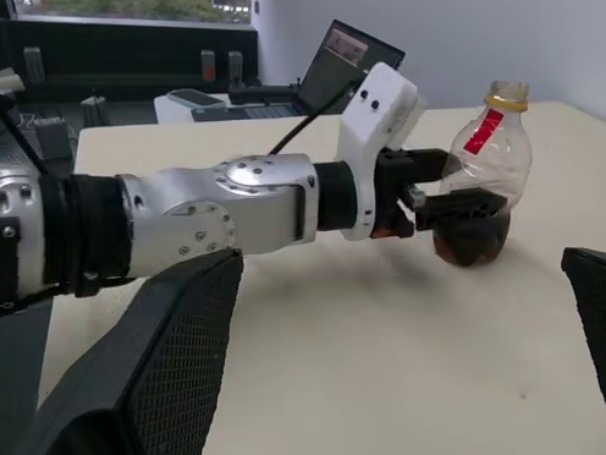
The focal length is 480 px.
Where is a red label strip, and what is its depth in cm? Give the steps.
Position in the image: (484, 132)
Endpoints: (470, 152), (498, 111)
Size in the image = √((498 − 470)² + (152 − 111)²) = 50 px
Actual size ≈ 3.3 cm
Depth = focal length × actual size ÷ size in the image = 480 × 3.3 ÷ 50 = 31.7 cm
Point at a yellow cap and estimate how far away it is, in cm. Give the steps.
Position in the image: (508, 94)
Endpoints: (489, 94), (527, 97)
Size in the image = √((527 − 489)² + (97 − 94)²) = 38 px
Actual size ≈ 2.6 cm
Depth = focal length × actual size ÷ size in the image = 480 × 2.6 ÷ 38 = 32.8 cm
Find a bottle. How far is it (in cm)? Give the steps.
Position in the image: (489, 162)
Endpoints: (459, 264), (513, 81)
Size in the image = √((513 − 459)² + (264 − 81)²) = 191 px
Actual size ≈ 14.1 cm
Depth = focal length × actual size ÷ size in the image = 480 × 14.1 ÷ 191 = 35.4 cm
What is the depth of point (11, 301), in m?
0.224
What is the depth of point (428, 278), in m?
0.368
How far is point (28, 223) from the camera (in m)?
0.223
